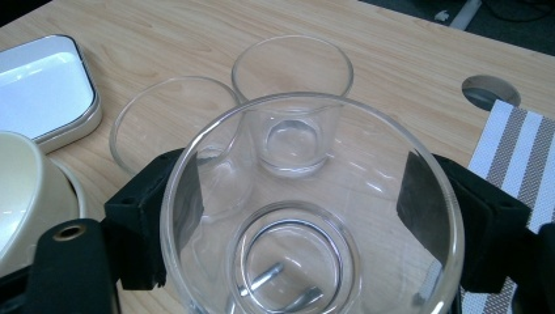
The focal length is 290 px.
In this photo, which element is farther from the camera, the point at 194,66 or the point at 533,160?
the point at 194,66

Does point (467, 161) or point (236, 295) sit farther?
point (467, 161)

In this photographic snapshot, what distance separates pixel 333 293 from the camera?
0.416 ft

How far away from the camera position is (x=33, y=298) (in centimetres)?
4.6

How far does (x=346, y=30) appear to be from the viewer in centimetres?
32.9

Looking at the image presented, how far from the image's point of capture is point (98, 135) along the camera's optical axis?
26.2 centimetres

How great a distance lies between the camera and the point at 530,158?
0.225 metres

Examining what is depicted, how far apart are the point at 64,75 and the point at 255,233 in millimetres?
304

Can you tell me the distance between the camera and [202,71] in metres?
0.303

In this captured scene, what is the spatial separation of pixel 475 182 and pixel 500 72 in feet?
0.919

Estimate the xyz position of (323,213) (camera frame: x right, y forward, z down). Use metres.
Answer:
(0.023, 0.139, 0.028)

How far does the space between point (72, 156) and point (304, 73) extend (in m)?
0.214

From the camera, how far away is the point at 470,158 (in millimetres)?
228

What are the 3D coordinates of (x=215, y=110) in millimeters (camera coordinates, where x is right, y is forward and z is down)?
(-40, 187, -30)

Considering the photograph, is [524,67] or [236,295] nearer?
[236,295]

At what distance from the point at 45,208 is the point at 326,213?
0.129 metres

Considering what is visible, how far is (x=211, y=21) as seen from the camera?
1.155 ft

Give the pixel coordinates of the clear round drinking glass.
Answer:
(308, 216)
